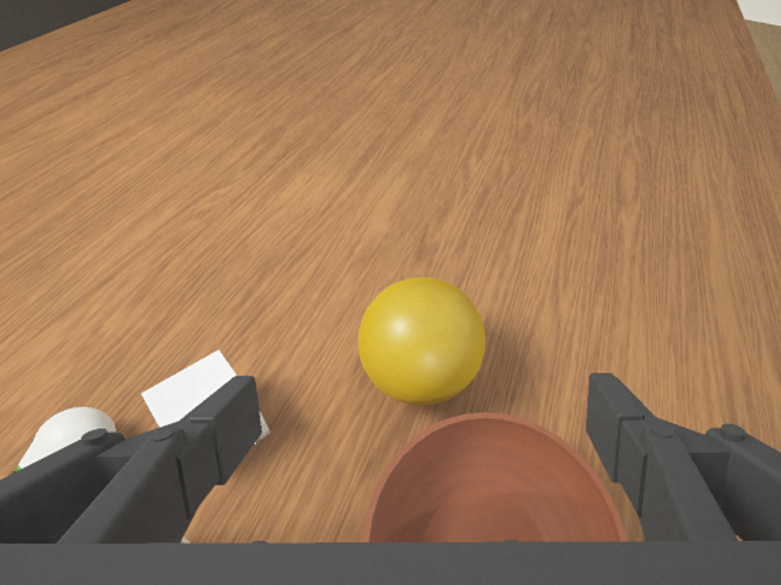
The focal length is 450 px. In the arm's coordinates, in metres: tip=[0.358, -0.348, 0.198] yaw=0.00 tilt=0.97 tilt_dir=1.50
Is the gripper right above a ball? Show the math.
Ball: pixel (421, 340)
Going straight down, the gripper lands at: (412, 512)
Gap right in the picture ≈ 0.000 m
Gap up in the picture ≈ 0.063 m
Picture right, in the arm's axes = (cos(yaw), sin(yaw)) = (cos(0.00), sin(0.00)) = (1.000, 0.000)
Picture up, in the arm's axes = (-sin(yaw), cos(yaw)) = (0.000, 1.000)
Move = gap right × picture right + gap up × picture up = 0.000 × (1.000, 0.000) + 0.063 × (0.000, 1.000) = (0.000, 0.063) m
Goal = tip + move = (0.358, -0.348) + (0.000, 0.063) = (0.358, -0.285) m
Length of the move = √(0.000² + 0.063²) = 0.063 m
Lined up (within 0.02 m)? 0.063 ≥ 0.02, so no
